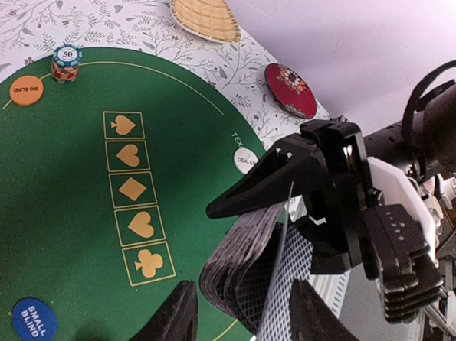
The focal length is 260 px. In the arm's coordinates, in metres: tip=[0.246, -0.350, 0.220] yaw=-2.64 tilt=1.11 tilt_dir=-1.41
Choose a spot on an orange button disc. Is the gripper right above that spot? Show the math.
Orange button disc: pixel (27, 88)
Going straight down, the gripper lands at: (216, 293)
Gap right in the image ≈ -0.201 m
Gap up in the image ≈ 0.207 m
Image right, in the arm's axes = (cos(yaw), sin(yaw)) = (cos(-2.64), sin(-2.64)) = (-0.877, -0.481)
Image up, in the arm's axes = (-sin(yaw), cos(yaw)) = (0.481, -0.877)
Move = gap right × image right + gap up × image up = -0.201 × (-0.877, -0.481) + 0.207 × (0.481, -0.877) = (0.276, -0.085) m
New position = tip + move = (0.246, -0.350) + (0.276, -0.085) = (0.522, -0.435) m
Length of the move = √(0.276² + (-0.085)²) = 0.289 m
Lined up (within 0.02 m)? 0.289 ≥ 0.02, so no
